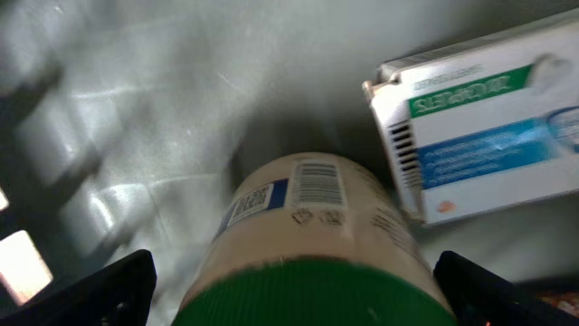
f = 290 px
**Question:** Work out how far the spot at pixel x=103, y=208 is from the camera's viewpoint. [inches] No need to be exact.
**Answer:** about 5 in

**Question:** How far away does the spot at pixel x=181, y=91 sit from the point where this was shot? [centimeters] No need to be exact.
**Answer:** about 11 cm

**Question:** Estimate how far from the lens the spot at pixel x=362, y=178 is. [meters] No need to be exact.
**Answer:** about 0.10 m

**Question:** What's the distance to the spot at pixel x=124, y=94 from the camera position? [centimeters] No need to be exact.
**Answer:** about 11 cm

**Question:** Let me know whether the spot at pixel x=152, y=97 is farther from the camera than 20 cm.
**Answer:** nope

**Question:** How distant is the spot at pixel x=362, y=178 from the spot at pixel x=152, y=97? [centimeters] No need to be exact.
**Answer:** about 8 cm

